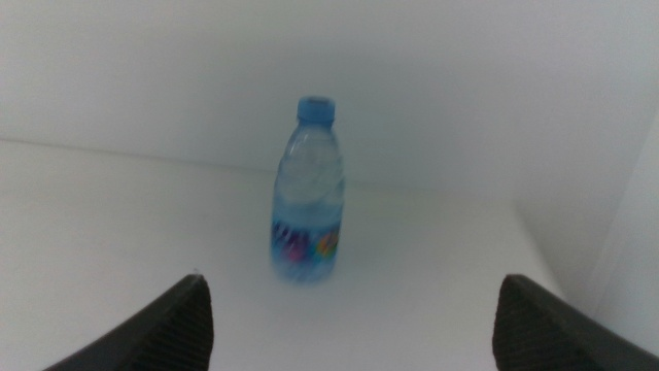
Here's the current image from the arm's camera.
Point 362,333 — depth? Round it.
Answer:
0.40 metres.
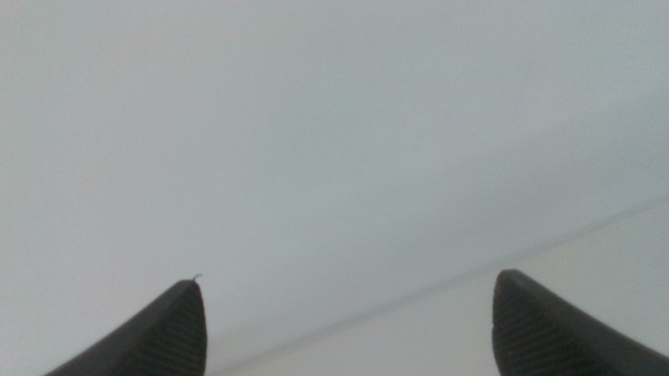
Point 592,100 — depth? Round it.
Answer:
0.56 metres.
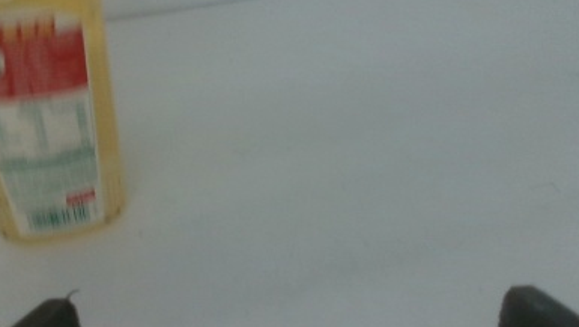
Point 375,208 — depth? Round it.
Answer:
0.35 metres.
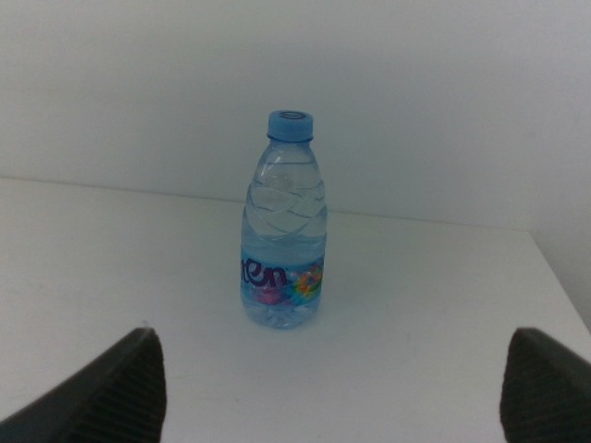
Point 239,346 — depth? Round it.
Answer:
0.42 metres.
